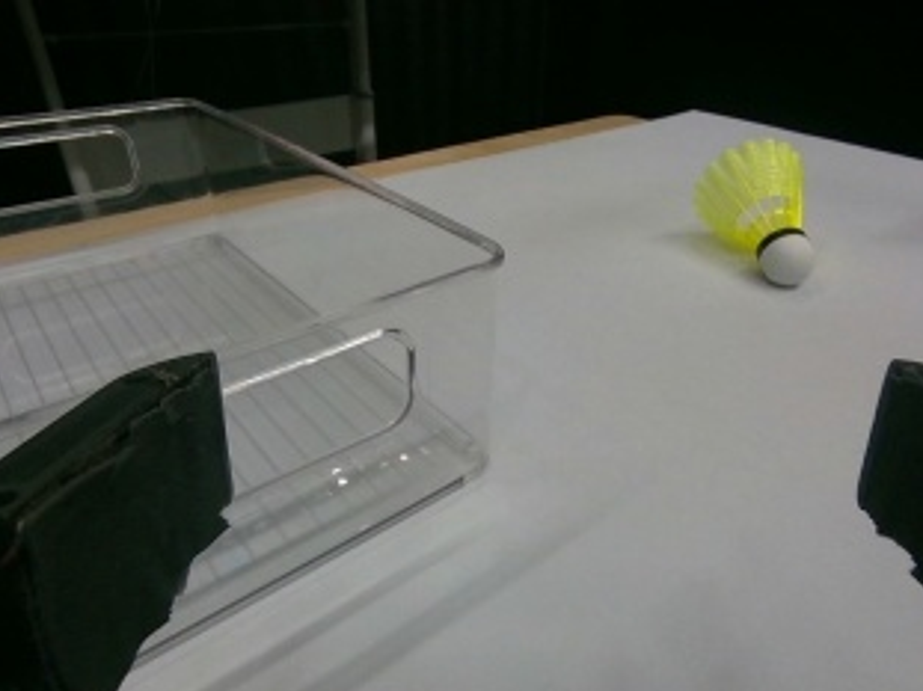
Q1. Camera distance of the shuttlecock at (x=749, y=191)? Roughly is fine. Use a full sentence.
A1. The shuttlecock at (x=749, y=191) has a depth from the camera of 35 centimeters.

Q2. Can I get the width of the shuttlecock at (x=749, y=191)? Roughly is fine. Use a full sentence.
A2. The breadth of the shuttlecock at (x=749, y=191) is about 5 centimeters.

